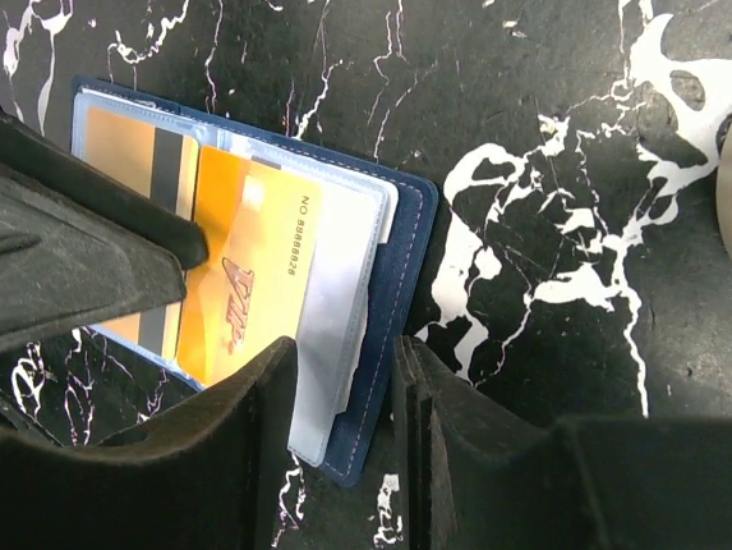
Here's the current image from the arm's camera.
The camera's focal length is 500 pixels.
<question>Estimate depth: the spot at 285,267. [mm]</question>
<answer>157 millimeters</answer>
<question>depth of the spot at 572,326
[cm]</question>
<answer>12.8 centimeters</answer>
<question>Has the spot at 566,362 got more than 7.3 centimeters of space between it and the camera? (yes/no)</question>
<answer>yes</answer>
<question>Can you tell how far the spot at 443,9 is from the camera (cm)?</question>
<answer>13.0 centimeters</answer>
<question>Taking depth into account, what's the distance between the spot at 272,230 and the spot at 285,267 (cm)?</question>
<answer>1.2 centimeters</answer>
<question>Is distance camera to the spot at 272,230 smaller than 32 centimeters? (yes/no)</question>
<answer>yes</answer>
